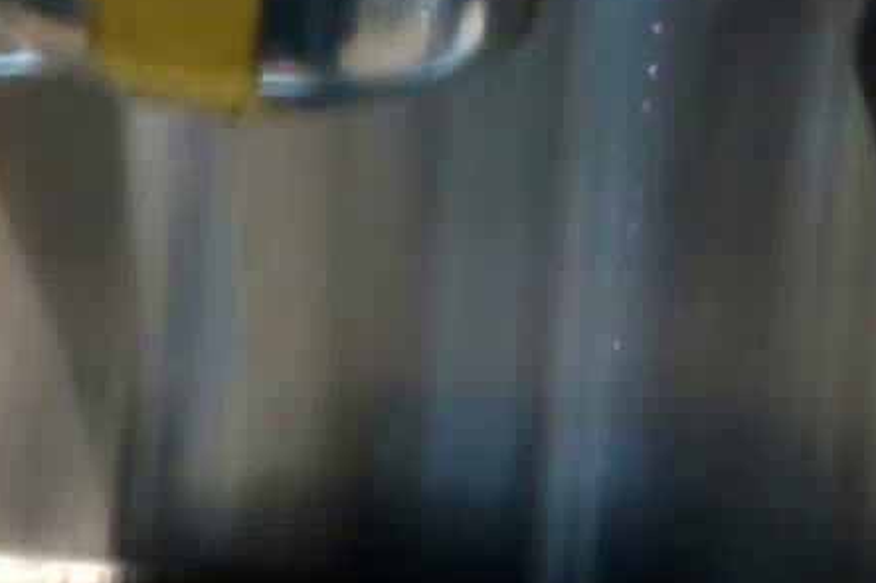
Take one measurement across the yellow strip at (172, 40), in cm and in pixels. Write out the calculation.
Physical size ≈ 1.4 cm
Opposite edges: (91, 40), (256, 40)
Size in pixels = 256 - 91 = 165 px
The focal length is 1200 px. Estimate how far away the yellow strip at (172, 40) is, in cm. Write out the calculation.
Depth = focal length · physical size / size in pixels = 1200 · 1.4 / 165 = 10.2 cm
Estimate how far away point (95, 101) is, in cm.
20.2
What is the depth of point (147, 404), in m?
0.23
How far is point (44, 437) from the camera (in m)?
0.23
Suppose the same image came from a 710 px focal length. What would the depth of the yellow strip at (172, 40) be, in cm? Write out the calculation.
Depth = focal length · physical size / size in pixels = 710 · 1.4 / 165 = 6.0 cm
